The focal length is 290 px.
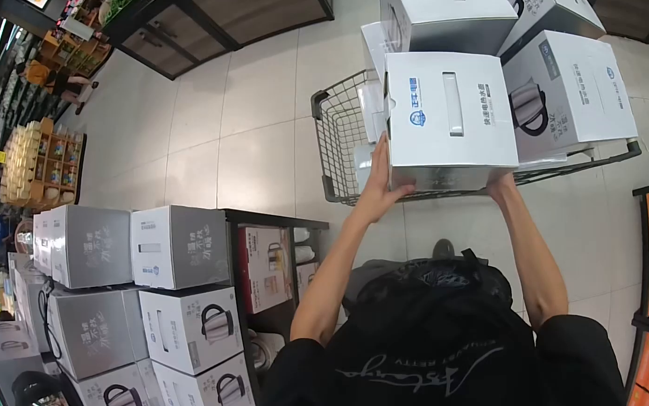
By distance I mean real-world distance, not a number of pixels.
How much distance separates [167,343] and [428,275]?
0.61m

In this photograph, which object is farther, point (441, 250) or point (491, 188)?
point (441, 250)

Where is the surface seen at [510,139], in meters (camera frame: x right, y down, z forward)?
(0.256, -0.091, 0.334)

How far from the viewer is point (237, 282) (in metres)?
0.77

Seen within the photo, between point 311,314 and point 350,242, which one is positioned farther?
point 350,242

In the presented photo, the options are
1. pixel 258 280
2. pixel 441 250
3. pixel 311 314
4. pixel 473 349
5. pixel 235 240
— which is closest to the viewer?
pixel 473 349

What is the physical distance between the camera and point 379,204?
0.49 metres

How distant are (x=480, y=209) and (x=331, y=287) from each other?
101.6cm

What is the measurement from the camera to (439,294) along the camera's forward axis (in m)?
0.42

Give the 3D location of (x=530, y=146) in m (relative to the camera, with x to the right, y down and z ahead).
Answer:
(0.420, -0.122, 0.476)

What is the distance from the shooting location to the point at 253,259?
0.88 meters

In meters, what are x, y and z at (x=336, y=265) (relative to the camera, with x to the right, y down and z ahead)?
(0.019, 0.105, 0.473)

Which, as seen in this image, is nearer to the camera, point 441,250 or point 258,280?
point 258,280

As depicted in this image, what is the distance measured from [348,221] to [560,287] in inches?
15.09

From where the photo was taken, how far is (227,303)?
0.70 metres

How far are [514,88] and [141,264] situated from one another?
909 mm

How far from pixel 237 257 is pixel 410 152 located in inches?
24.22

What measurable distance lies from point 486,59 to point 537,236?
0.30m

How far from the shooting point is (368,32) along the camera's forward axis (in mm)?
568

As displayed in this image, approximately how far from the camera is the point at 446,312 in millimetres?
366

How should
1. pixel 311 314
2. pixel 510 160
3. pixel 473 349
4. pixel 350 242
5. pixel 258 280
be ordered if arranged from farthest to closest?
pixel 258 280
pixel 350 242
pixel 311 314
pixel 510 160
pixel 473 349

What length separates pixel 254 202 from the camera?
71.36 inches

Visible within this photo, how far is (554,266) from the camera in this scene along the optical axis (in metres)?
0.35
